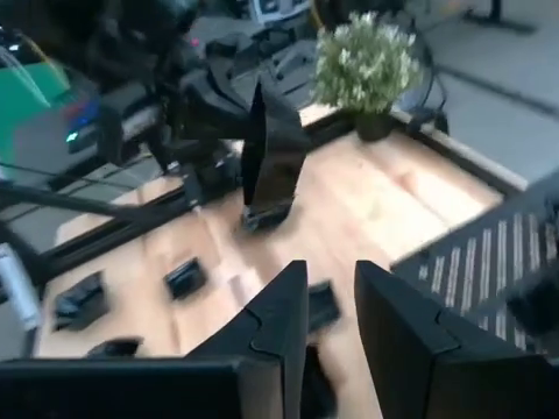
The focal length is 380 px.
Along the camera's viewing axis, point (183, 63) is 305mm out.
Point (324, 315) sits 472mm from the camera.
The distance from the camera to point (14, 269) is 667mm.
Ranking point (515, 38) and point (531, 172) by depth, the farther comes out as point (515, 38).
